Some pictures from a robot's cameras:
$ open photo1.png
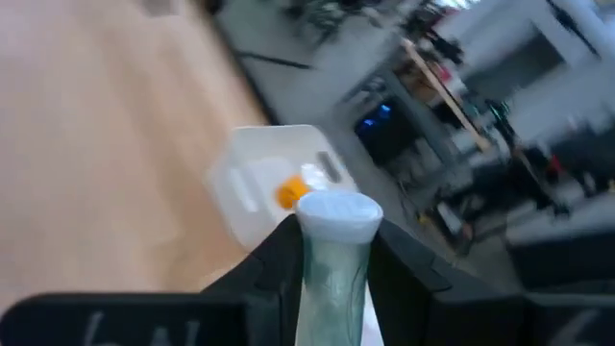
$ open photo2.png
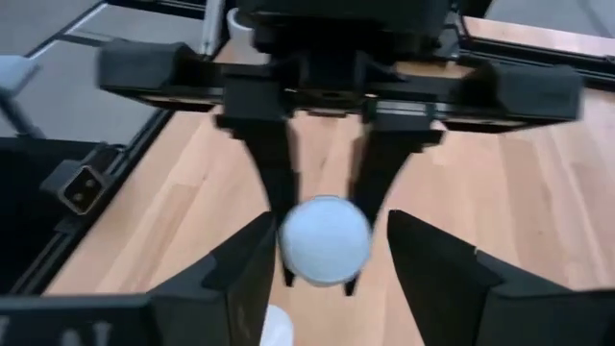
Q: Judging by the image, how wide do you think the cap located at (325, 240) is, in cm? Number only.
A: 2.8
